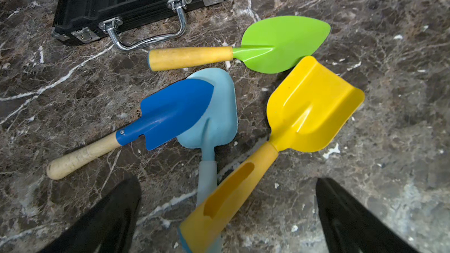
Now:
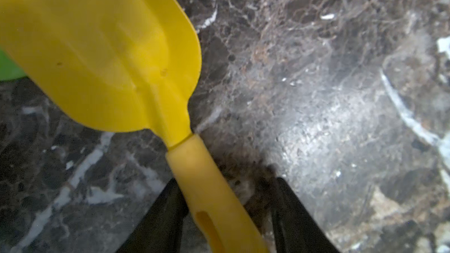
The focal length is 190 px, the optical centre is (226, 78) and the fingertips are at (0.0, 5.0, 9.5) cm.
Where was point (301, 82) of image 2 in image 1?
[409, 98]
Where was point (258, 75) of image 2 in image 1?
[384, 91]
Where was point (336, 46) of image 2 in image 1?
[428, 84]
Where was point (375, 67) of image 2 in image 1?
out of view
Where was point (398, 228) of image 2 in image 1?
out of view
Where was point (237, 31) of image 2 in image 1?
[372, 71]
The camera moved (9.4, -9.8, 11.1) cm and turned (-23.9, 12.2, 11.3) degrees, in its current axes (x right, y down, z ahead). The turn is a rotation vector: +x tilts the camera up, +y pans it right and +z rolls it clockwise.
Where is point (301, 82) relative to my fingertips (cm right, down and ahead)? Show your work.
In image 1: (409, 98)
Lens distortion: small
Without the rotation = (409, 98) rotated by (23.9, -12.2, -11.3) degrees = (347, -10)
Parallax in y = -10 - 82 = -92 px
Pixels from centre = -10 - 78 = -88 px
Depth = (focal length * move down - pixels from centre * move ahead) / parallax = (190 * (-9.8) - (-88) * 11.1) / (-92) = (-1862 - (-976.8)) / (-92) = -885.2 / (-92) = 9.6 cm
Right of the camera = (x - centre x) * depth / focal length = (301 - 226) * 9.6 / 190 = 3.8 cm
Down from the camera = (y - centre y) * depth / focal length = (82 - 78) * 9.6 / 190 = 0.2 cm
From the fingertips = (right, down, depth) - fingertips = (3.8, 0.2, 9.6) - (0.0, 5.0, 9.5) = (3.8, -4.8, 0.1) cm
Between the fingers? no
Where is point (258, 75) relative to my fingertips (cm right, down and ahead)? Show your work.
In image 1: (384, 91)
Lens distortion: small
Without the rotation = (384, 91) rotated by (23.9, -12.2, -11.3) degrees = (327, -14)
Parallax in y = -14 - 75 = -89 px
Pixels from centre = -14 - 78 = -92 px
Depth = (focal length * move down - pixels from centre * move ahead) / parallax = (190 * (-9.8) - (-92) * 11.1) / (-89) = (-1862 - (-1021.2)) / (-89) = -840.8 / (-89) = 9.4 cm
Right of the camera = (x - centre x) * depth / focal length = (258 - 226) * 9.4 / 190 = 1.6 cm
Down from the camera = (y - centre y) * depth / focal length = (75 - 78) * 9.4 / 190 = -0.1 cm
From the fingertips = (right, down, depth) - fingertips = (1.6, -0.1, 9.4) - (0.0, 5.0, 9.5) = (1.6, -5.1, -0.1) cm
Between the fingers? no
